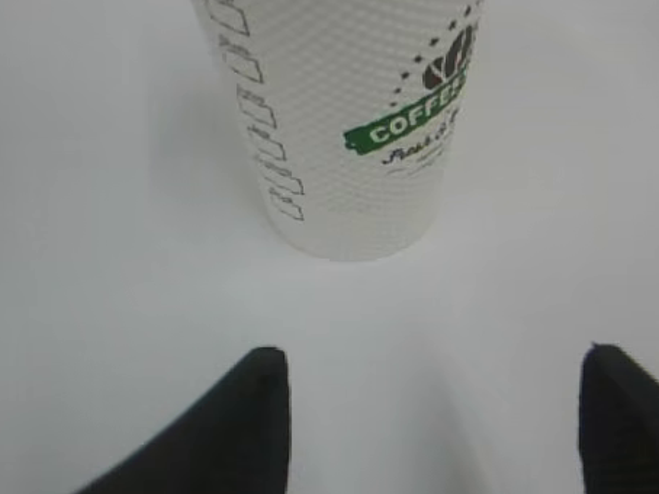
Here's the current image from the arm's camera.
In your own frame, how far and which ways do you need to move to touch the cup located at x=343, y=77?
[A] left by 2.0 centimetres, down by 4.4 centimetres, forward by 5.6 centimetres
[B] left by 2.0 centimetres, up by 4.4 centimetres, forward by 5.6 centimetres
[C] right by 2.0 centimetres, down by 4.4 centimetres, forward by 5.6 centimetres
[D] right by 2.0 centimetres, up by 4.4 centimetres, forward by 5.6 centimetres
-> B
